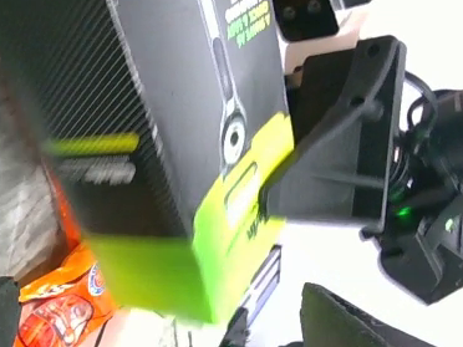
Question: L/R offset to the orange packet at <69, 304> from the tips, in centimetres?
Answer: 6.1 centimetres to the left to line up with the orange packet at <69, 304>.

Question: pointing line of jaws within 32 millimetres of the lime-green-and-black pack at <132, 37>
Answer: no

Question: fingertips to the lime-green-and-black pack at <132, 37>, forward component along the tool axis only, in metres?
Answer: Around 0.052 metres forward.

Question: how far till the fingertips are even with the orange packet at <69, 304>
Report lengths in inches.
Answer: I'd say 2.8 inches.

